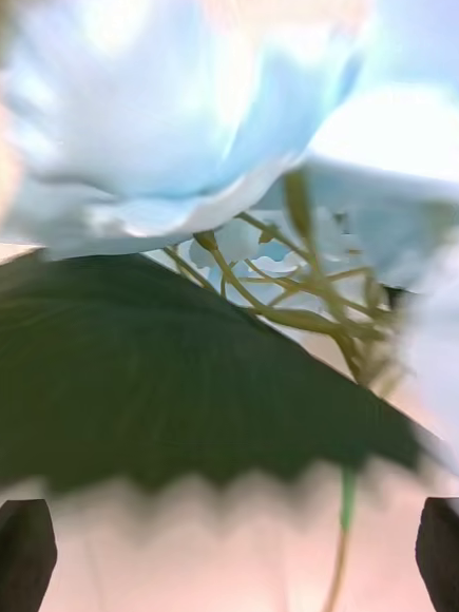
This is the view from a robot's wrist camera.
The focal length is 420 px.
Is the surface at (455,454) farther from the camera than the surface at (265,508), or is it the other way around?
the surface at (265,508)

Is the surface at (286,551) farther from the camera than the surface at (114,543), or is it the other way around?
the surface at (114,543)

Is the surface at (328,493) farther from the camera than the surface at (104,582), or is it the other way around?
the surface at (104,582)

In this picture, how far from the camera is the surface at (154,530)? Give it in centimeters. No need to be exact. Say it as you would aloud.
twenty-two centimetres

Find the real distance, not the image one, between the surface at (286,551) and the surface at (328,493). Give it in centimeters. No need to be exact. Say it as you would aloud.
four centimetres

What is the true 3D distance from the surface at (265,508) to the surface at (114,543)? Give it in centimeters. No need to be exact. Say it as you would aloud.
ten centimetres

